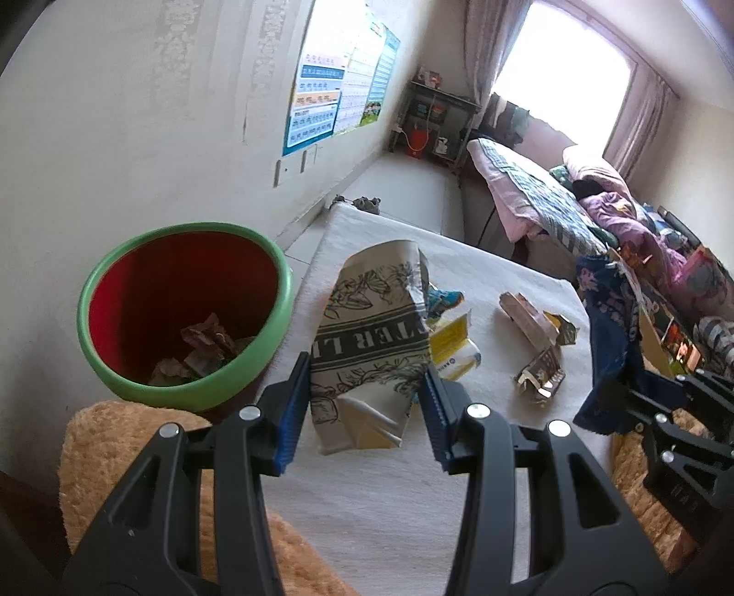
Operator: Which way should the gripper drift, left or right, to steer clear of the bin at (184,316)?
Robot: right
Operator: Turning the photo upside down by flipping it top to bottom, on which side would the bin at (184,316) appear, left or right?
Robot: left
